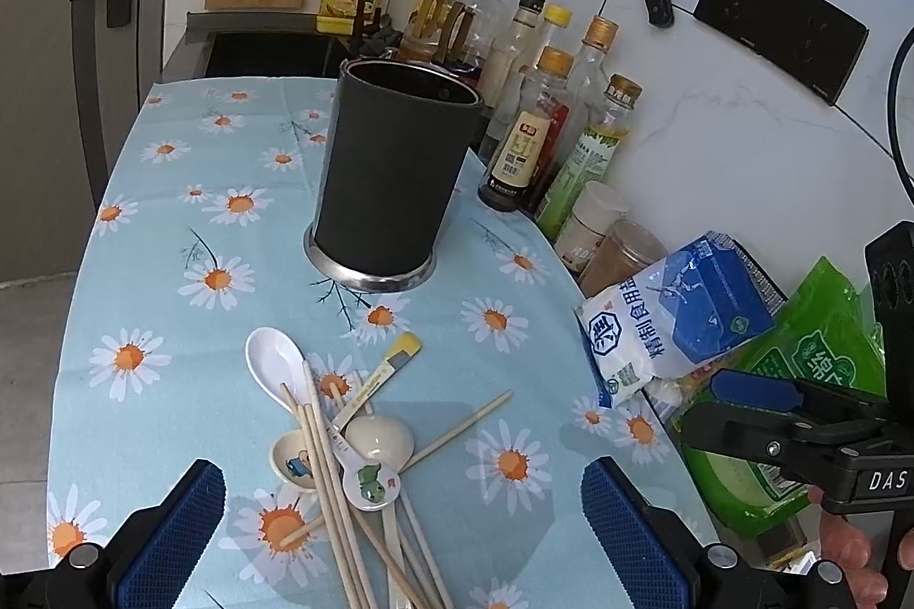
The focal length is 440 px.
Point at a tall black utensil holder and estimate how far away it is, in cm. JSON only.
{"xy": [403, 123], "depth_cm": 26.1}
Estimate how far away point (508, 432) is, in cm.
30.8
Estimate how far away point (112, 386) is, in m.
0.250
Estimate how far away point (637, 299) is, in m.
0.345
